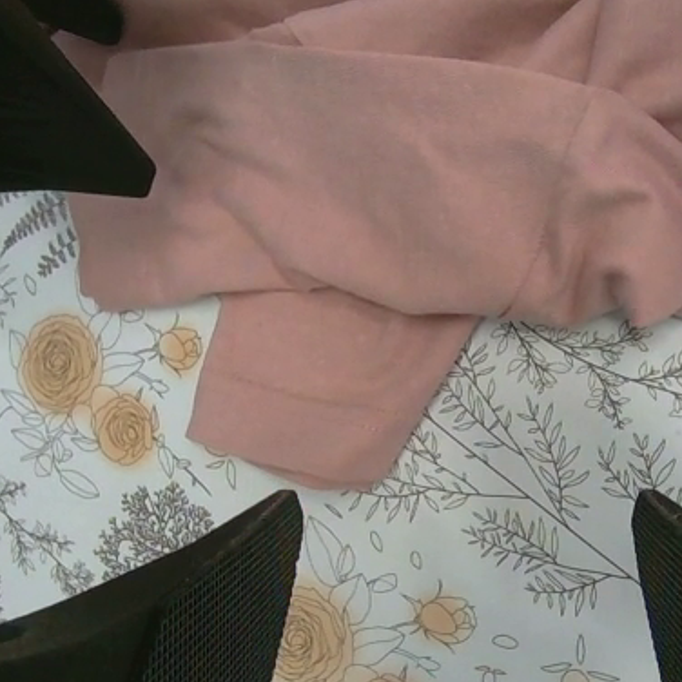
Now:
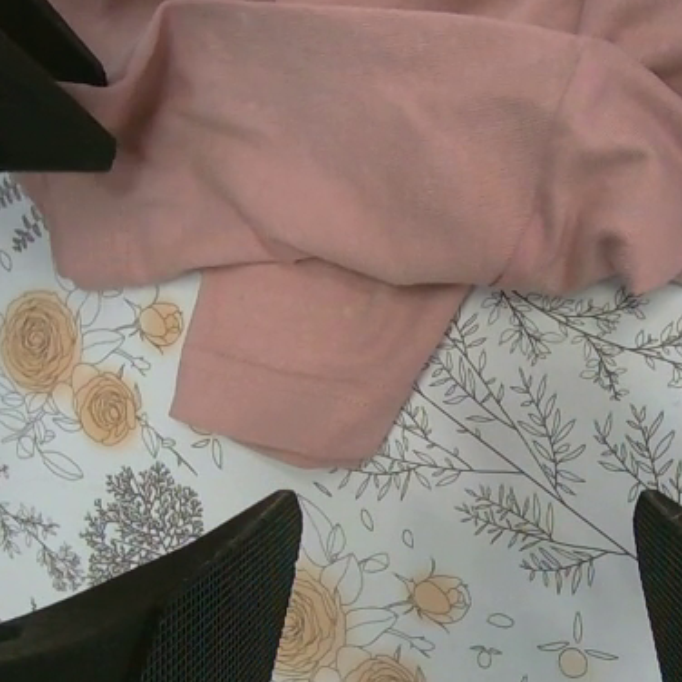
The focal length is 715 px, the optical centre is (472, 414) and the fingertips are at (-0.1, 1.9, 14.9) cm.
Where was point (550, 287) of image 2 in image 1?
[557, 319]
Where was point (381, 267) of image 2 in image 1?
[394, 296]
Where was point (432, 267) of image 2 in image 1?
[443, 298]
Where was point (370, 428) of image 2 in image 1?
[381, 452]
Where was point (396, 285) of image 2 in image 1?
[408, 315]
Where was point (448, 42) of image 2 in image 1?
[463, 87]
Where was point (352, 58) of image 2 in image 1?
[371, 100]
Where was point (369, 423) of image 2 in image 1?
[379, 447]
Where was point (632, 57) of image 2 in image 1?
[636, 106]
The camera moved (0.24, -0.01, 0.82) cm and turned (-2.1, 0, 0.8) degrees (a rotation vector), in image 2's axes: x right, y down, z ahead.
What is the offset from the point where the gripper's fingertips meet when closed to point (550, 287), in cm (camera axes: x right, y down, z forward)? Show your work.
In image 1: (557, 319)
Lens distortion: small
Corrected for the turn = (557, 319) rotated by (2.1, 0, -0.8) degrees = (556, 291)
Shift in x = 556 - 550 = 6 px, too small to triangulate
Depth ≈ 20.3 cm
Right of the camera = (x - centre x) · depth / focal length = (550 - 472) · 20.3 / 715 = 2.2 cm
Down from the camera = (y - centre y) · depth / focal length = (287 - 414) · 20.3 / 715 = -3.6 cm
From the fingertips = (right, down, depth) - fingertips = (2.2, -3.6, 20.3) - (-0.1, 1.9, 14.9) = (2.3, -5.5, 5.4) cm
Would the fingertips close on that exact spot? no
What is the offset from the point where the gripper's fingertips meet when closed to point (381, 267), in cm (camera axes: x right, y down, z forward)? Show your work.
In image 1: (394, 296)
Lens distortion: small
Corrected for the turn = (394, 296) rotated by (2.1, 0, -0.8) degrees = (392, 270)
Shift in x = 392 - 381 = 11 px
Pixels from centre = 392 - 472 = -80 px
Depth = (focal length · move right - pixels from centre · move ahead) / shift = (715 · 0.24 - (-80) · 0.82) / 11 = (171.6 - (-65.6)) / 11 = 237.2 / 11 = 21.6 cm
Right of the camera = (x - centre x) · depth / focal length = (381 - 472) · 21.6 / 715 = -2.7 cm
Down from the camera = (y - centre y) · depth / focal length = (267 - 414) · 21.6 / 715 = -4.4 cm
From the fingertips = (right, down, depth) - fingertips = (-2.7, -4.4, 21.6) - (-0.1, 1.9, 14.9) = (-2.6, -6.3, 6.7) cm
Would the fingertips close on that exact spot? no
